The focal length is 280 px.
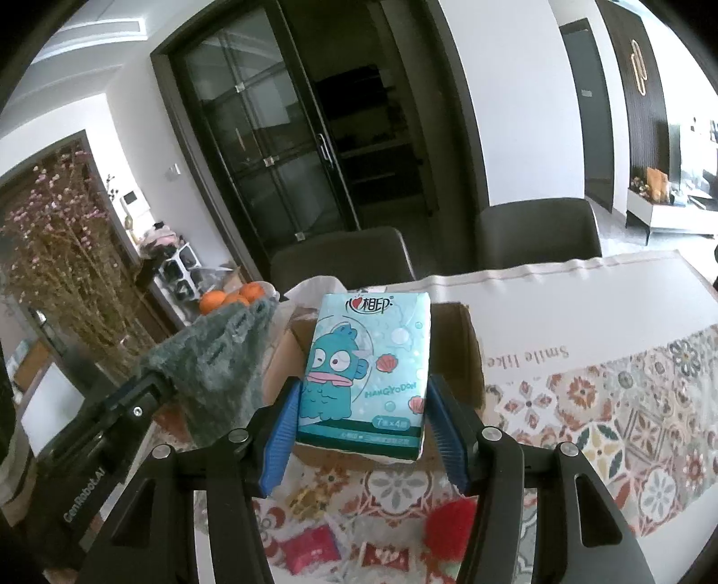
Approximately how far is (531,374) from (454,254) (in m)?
1.455

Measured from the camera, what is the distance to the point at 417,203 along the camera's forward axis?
1634mm

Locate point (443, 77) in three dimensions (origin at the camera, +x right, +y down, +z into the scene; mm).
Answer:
(412, -1193, 1007)

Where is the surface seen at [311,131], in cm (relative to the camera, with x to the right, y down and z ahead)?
(-26.6, -91.7, 120.2)

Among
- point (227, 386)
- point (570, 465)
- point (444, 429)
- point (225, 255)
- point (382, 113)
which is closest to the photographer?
point (570, 465)

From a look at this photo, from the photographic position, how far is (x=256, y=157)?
52.51 inches

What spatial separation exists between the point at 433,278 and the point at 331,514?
505 millimetres

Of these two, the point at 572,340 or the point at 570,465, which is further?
the point at 572,340

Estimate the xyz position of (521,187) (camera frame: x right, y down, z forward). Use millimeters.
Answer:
(794, -614, 1128)

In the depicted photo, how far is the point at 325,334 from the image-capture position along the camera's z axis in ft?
0.392

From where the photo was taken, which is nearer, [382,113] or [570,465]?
[570,465]

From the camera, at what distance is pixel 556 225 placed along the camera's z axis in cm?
54.5

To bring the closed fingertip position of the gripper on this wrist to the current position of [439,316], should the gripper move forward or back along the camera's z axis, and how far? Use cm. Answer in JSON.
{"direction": "forward", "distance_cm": 18.8}

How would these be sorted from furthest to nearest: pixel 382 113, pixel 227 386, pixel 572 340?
pixel 382 113, pixel 572 340, pixel 227 386

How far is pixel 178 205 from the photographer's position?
143.5 centimetres

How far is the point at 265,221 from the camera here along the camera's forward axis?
63.15 inches

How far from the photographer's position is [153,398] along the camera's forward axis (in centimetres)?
10.9

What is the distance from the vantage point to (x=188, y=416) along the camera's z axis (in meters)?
0.121

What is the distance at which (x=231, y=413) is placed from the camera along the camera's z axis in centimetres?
12.3

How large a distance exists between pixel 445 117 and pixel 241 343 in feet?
5.063

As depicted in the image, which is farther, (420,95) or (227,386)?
(420,95)

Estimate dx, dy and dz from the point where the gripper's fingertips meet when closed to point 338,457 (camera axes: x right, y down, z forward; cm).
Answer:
(-3.0, 14.0, 16.6)

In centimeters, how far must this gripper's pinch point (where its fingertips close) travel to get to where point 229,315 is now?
8.1

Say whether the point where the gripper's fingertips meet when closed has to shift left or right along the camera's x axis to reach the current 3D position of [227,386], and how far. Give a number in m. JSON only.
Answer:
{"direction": "left", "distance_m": 0.068}

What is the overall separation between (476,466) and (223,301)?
0.632 m

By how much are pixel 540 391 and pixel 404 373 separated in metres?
0.341

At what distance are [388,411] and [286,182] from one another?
158.8 centimetres
